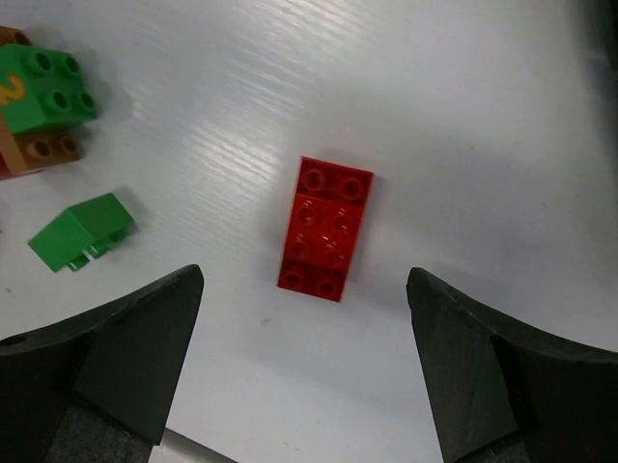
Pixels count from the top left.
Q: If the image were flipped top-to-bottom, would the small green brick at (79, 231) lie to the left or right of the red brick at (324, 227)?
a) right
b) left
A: b
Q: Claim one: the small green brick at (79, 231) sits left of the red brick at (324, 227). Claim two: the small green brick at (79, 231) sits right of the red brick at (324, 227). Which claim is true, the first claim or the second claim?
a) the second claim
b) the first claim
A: b
